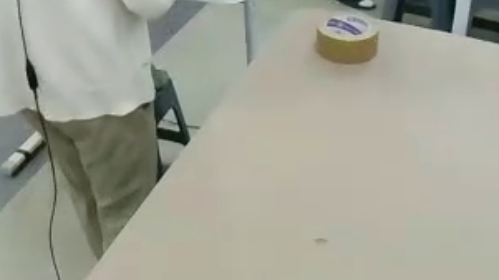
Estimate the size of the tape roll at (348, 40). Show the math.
True span ≈ 10.4 cm
Edge pixels: (317, 39), (377, 39)
Span in pixels = 377 - 317 = 60 px
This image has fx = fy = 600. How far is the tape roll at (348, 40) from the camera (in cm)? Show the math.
Depth = focal length × true span / span in pixels = 600 × 10.4 / 60 = 104.0 cm
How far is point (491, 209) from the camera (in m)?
0.754
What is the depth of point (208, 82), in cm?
254.2
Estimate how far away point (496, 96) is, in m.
0.932
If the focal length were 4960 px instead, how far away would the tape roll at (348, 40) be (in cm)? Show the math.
Depth = focal length × true span / span in pixels = 4960 × 10.4 / 60 = 859.7 cm
